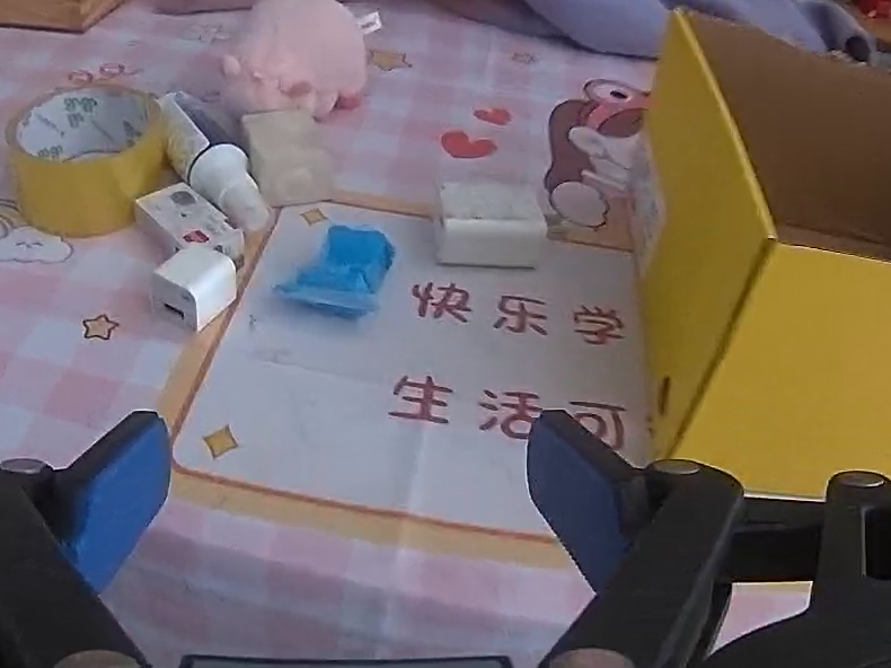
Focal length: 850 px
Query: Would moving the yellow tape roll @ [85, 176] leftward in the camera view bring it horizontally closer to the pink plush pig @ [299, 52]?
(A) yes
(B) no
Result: (B)
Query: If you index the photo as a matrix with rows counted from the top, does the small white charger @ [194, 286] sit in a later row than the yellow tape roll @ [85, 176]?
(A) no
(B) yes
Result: (B)
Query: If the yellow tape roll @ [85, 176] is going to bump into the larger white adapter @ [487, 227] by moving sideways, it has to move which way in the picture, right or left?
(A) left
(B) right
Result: (B)
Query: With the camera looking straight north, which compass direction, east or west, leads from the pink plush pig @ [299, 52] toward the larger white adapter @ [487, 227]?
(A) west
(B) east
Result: (B)
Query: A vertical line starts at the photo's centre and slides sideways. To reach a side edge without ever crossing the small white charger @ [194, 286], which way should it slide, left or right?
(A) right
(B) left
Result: (A)
